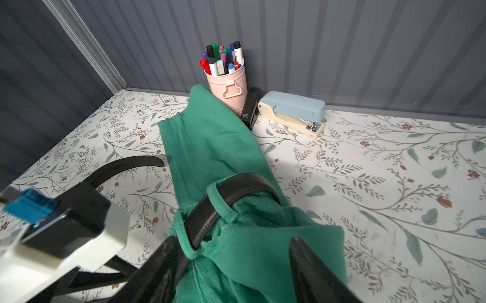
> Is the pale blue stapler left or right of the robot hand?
right
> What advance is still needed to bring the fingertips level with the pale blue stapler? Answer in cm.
28.0
